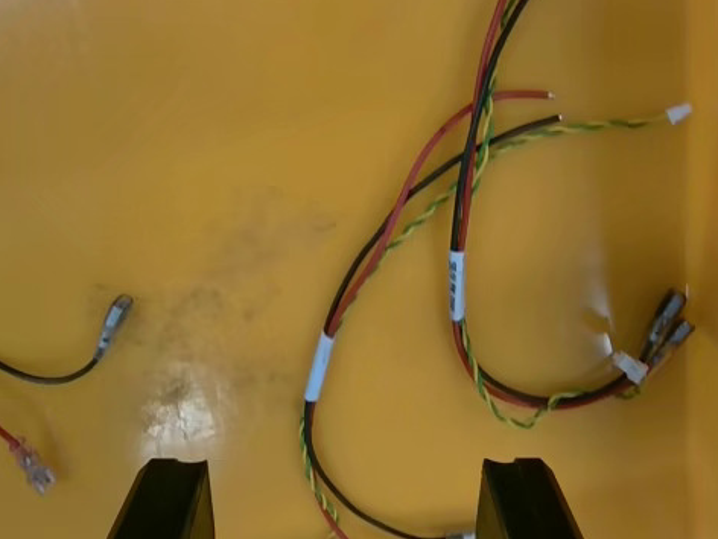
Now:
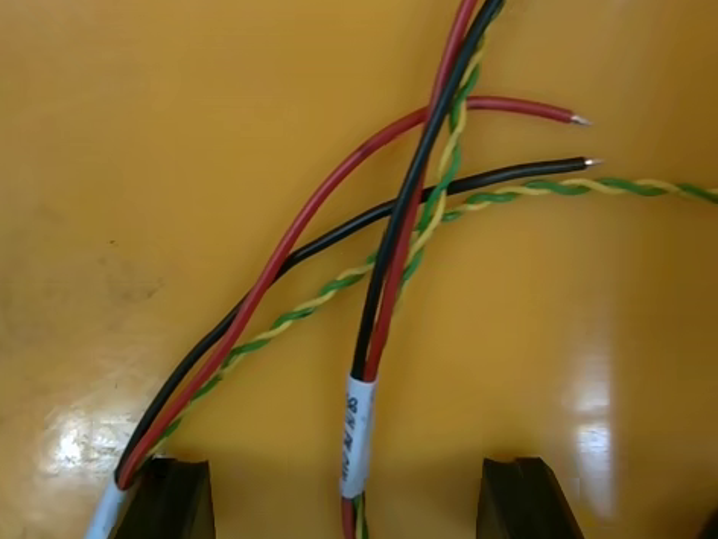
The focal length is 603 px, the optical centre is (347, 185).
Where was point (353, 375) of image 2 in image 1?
[452, 249]
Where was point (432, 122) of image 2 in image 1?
[477, 111]
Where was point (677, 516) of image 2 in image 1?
[641, 306]
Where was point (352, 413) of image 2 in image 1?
[453, 271]
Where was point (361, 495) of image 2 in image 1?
[463, 319]
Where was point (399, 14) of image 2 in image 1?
[450, 57]
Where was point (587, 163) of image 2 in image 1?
[560, 118]
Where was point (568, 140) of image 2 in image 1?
[548, 107]
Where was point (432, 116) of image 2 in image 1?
[476, 108]
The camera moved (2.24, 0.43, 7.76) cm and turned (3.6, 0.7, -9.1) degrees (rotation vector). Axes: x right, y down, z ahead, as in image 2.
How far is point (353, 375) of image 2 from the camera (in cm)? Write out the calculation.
Same point in image 1: (452, 249)
Lens distortion: small
Corrected for the turn = (452, 249) rotated by (-3.6, -0.7, 9.1) degrees = (431, 303)
Shift in x = 431 - 353 = 78 px
Pixels from centre = 431 - 347 = 84 px
Depth = (focal length * move right - pixels from centre * move ahead) / shift = (603 * 2.24 - 84 * 7.76) / 78 = (1350.72 - 651.84) / 78 = 698.88 / 78 = 9.0 cm
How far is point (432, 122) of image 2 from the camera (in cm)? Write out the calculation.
Same point in image 1: (477, 111)
Lens distortion: small
Corrected for the turn = (477, 111) rotated by (-3.6, -0.7, 9.1) degrees = (476, 170)
Shift in y = 170 - 122 = 48 px
Pixels from centre = 170 - 185 = -15 px
Depth = (focal length * move down - pixels from centre * move ahead) / shift = (603 * 0.43 - (-15) * 7.76) / 48 = (259.29 - (-116.4)) / 48 = 375.69 / 48 = 7.8 cm
